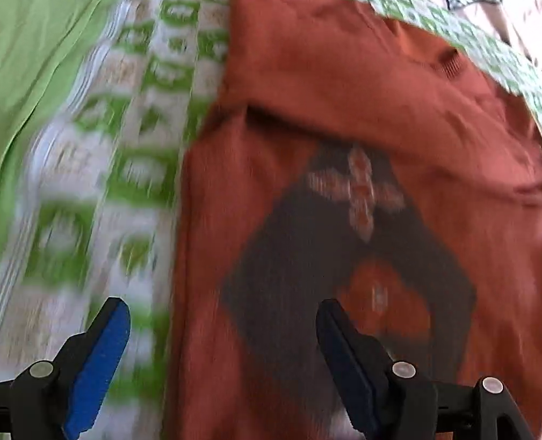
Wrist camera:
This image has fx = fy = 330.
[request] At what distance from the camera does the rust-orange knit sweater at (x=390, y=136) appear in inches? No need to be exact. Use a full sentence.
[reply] The rust-orange knit sweater at (x=390, y=136) is at a depth of 9 inches.
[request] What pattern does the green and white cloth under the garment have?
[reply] It has a checked pattern of green and white patches.
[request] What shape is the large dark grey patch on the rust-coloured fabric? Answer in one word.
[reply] Diamond
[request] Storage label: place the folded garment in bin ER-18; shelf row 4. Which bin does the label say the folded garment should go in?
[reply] Bin ER-18
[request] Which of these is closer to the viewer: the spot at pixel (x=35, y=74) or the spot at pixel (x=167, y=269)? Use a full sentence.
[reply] Comparing the spot at pixel (x=35, y=74) with the spot at pixel (x=167, y=269), the nearer to the camera is the spot at pixel (x=167, y=269).
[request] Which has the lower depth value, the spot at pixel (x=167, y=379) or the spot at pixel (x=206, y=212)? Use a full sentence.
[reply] From the camera's viewpoint, the closer of the spot at pixel (x=167, y=379) and the spot at pixel (x=206, y=212) is the spot at pixel (x=167, y=379).
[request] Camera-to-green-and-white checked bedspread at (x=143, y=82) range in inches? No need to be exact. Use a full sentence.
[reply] The distance between the lens and the green-and-white checked bedspread at (x=143, y=82) is 8 inches.
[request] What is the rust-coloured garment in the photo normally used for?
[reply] It is worn on the upper body to keep warm.
